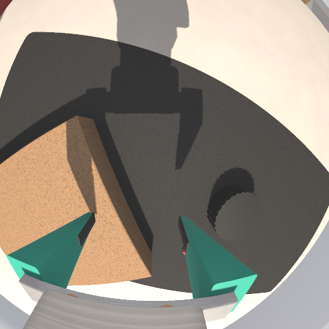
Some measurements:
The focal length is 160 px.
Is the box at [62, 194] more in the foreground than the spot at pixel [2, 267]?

Yes

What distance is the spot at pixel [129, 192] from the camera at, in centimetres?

16.1 cm

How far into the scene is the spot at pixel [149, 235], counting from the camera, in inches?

6.8 in

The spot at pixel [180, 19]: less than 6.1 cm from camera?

No

